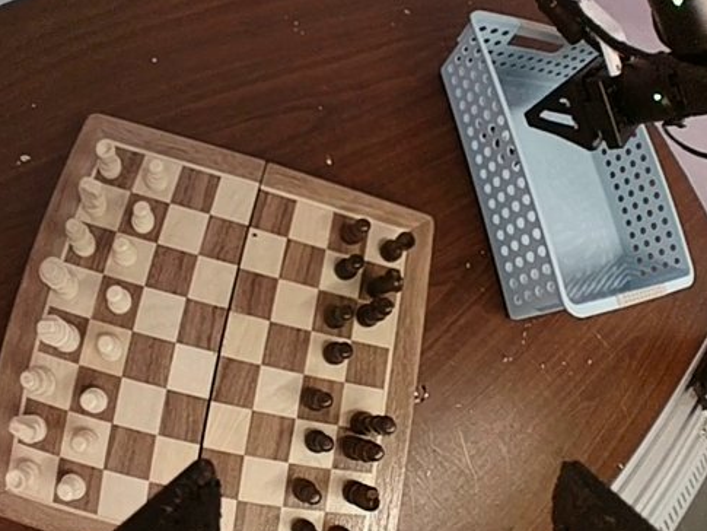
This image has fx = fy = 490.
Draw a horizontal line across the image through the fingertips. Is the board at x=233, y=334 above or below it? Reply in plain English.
The board at x=233, y=334 appears above the fingertips in the image.
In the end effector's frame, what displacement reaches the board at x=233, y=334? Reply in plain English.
Go 101mm to the left, 100mm down and 192mm forward.
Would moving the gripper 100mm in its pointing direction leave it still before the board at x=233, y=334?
yes
